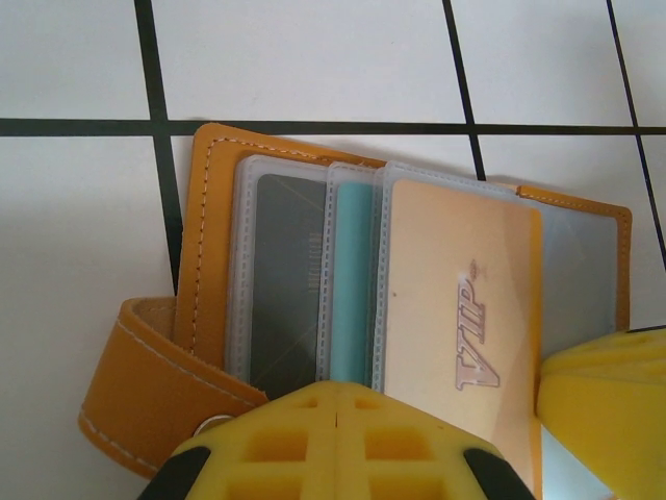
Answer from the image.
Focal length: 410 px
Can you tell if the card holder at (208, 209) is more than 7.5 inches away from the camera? No.
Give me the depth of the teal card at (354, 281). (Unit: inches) 4.1 inches.
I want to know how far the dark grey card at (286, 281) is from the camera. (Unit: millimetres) Around 100 millimetres.
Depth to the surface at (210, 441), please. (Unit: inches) Maybe 2.6 inches.
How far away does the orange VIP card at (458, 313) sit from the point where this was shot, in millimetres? Roughly 106 millimetres from the viewpoint.
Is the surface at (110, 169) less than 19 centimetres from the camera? Yes.
